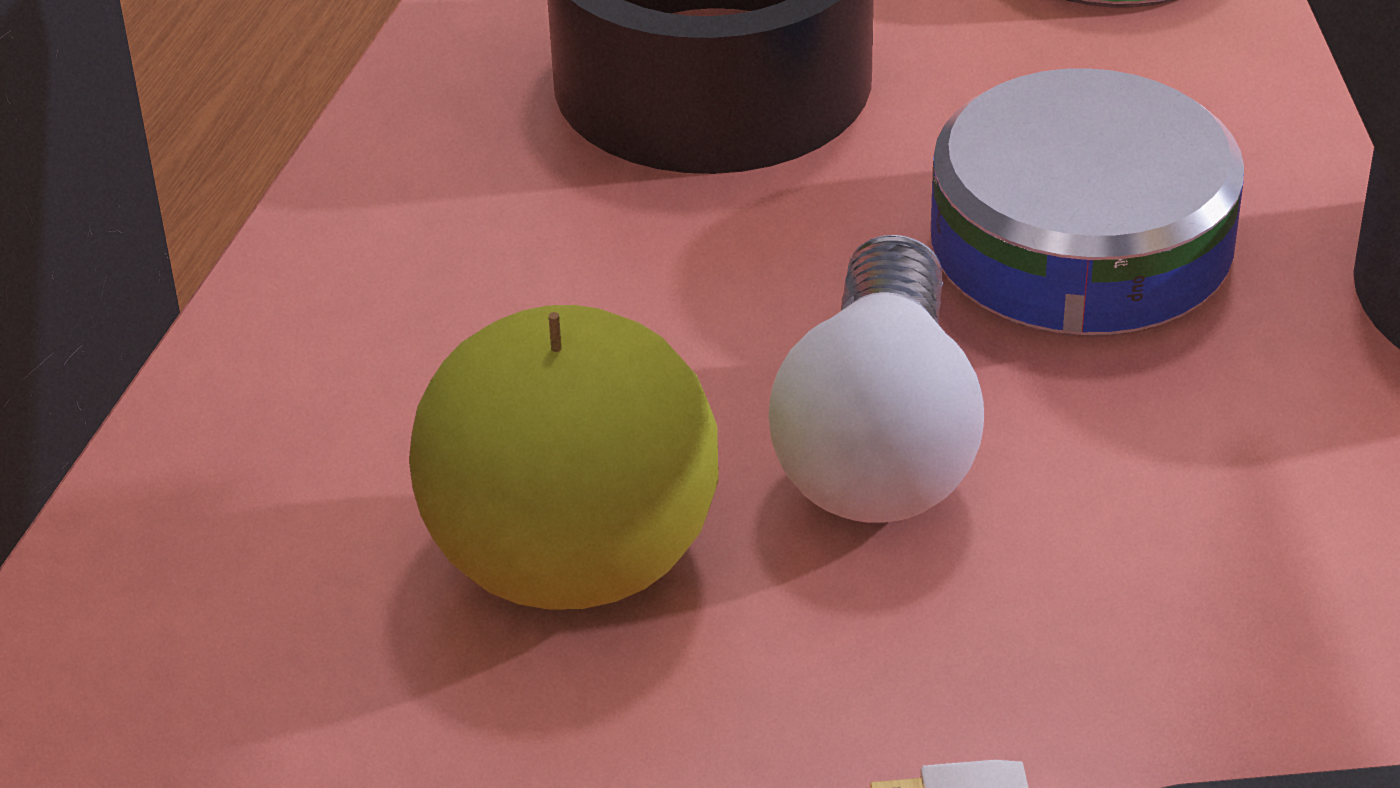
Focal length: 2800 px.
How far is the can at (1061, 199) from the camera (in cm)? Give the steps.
True span ≈ 8.3 cm
Edge pixels: (932, 188), (1238, 216)
Span in pixels = √((1238 - 932)² + (216 - 188)²) = 307 px
Depth = focal length · true span / span in pixels = 2800 · 8.3 / 307 = 75.7 cm
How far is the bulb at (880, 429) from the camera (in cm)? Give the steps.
True span ≈ 5.5 cm
Edge pixels: (841, 306), (909, 517)
Span in pixels = √((909 - 841)² + (517 - 306)²) = 222 px
Depth = focal length · true span / span in pixels = 2800 · 5.5 / 222 = 69.4 cm
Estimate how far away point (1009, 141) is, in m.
0.774
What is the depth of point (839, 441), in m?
0.678
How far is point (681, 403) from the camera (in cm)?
66.2
